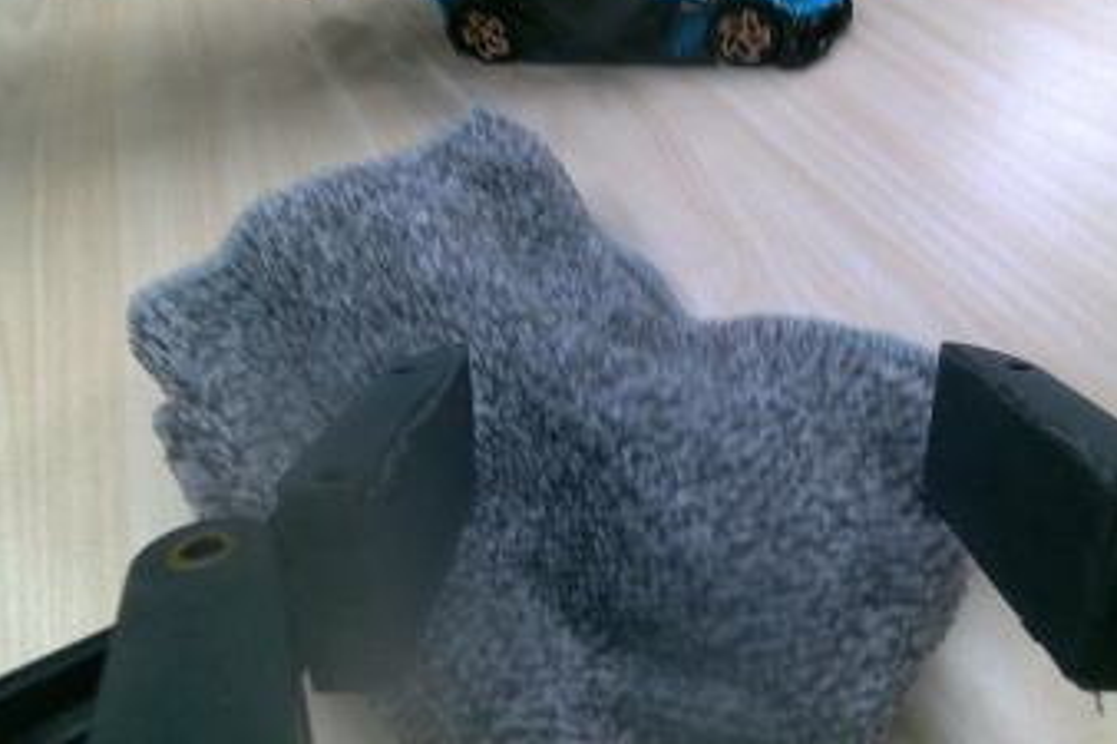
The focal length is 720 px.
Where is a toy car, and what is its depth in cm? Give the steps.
Position in the image: (672, 8)
Edge pixels: (441, 8), (850, 8)
Span in the image = 850 - 441 = 409 px
True span ≈ 13.8 cm
Depth = focal length × true span / span in the image = 720 × 13.8 / 409 = 24.3 cm
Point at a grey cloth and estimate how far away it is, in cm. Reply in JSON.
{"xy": [702, 593], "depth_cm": 9.3}
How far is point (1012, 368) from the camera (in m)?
0.088
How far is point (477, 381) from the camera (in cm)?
11.7
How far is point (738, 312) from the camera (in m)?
0.170
